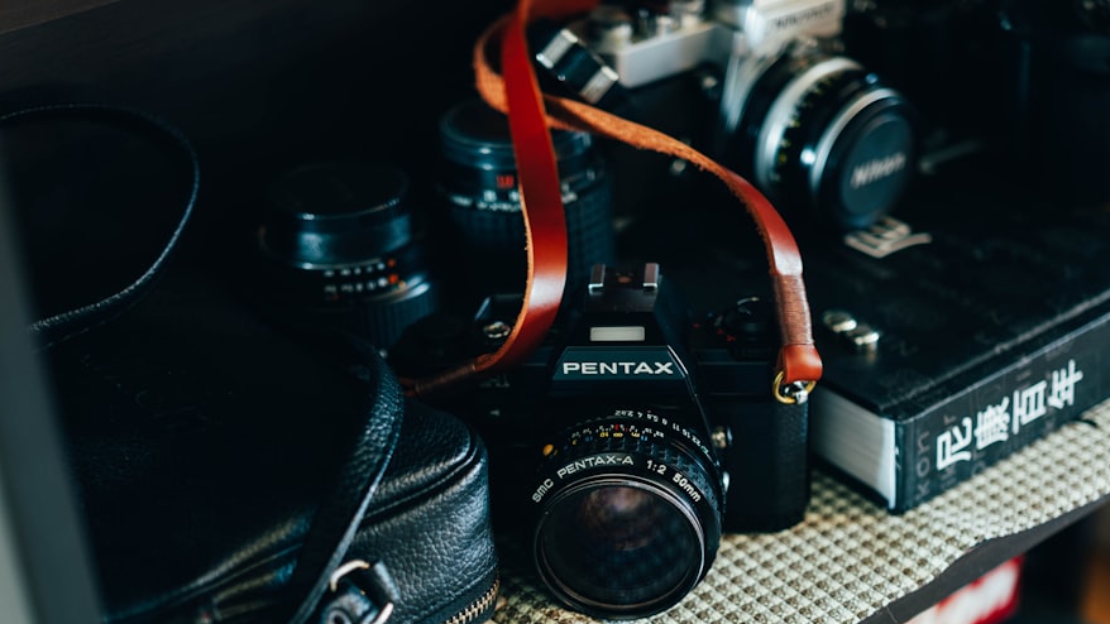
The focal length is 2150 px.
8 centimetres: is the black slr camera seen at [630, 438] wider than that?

yep

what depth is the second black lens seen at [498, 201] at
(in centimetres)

approximately 77.4 centimetres

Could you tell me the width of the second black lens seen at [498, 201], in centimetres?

approximately 6.5 centimetres

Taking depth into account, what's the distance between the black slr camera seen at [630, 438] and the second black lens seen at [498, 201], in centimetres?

approximately 13.4 centimetres

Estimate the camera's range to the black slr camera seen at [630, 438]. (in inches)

approximately 26.8 inches

